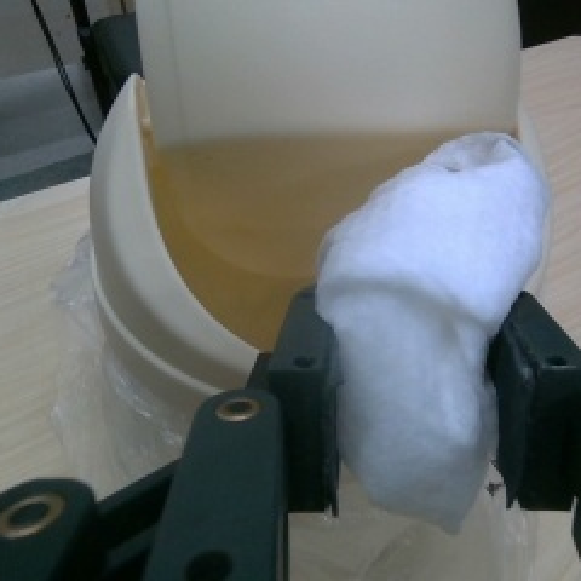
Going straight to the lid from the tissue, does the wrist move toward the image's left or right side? Left.
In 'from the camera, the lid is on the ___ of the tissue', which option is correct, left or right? Left.
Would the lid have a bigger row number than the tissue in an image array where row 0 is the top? No.
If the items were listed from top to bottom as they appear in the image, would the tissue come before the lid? No.
